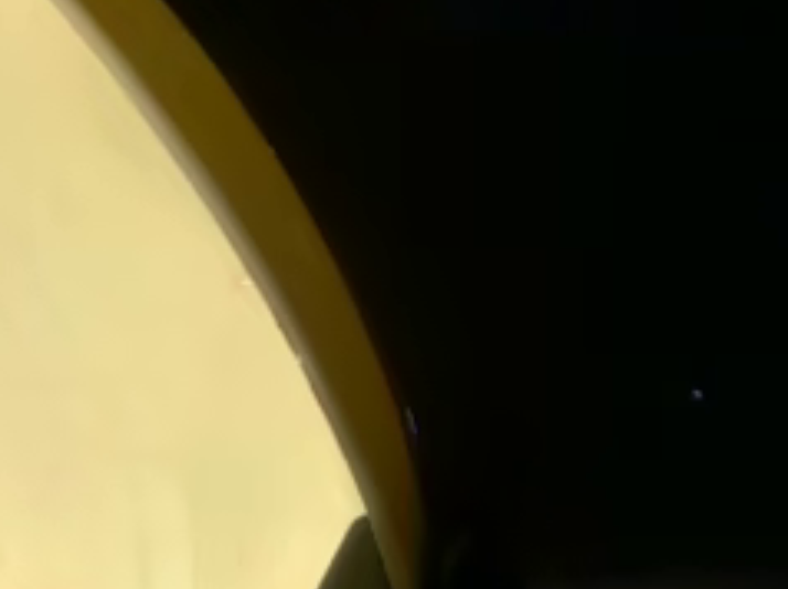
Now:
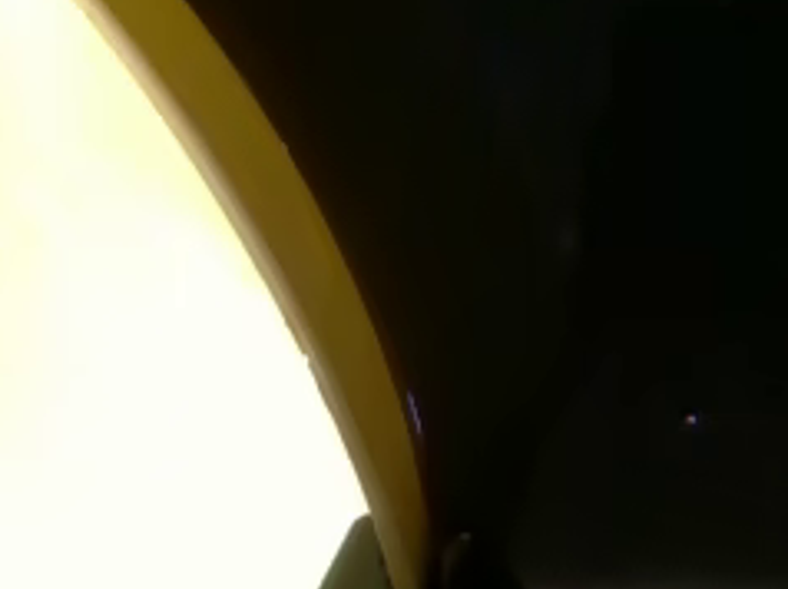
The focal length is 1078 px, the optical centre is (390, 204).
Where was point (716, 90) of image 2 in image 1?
[726, 65]
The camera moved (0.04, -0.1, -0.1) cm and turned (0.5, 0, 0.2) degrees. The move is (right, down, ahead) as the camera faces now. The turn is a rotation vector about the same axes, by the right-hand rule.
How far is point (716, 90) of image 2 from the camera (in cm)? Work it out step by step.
In image 1: (726, 65)
Lens distortion: small
Corrected for the turn = (726, 65) rotated by (-0.5, 0, -0.2) degrees = (725, 73)
Parallax in y = 73 - 90 = -17 px
Pixels from centre = 73 - 204 = -131 px
Depth = (focal length · move down - pixels from centre · move ahead) / parallax = (1078 · (-0.1) - (-131) · (-0.1)) / (-17) = (-107.8 - 13.1) / (-17) = -120.9 / (-17) = 7.1 cm
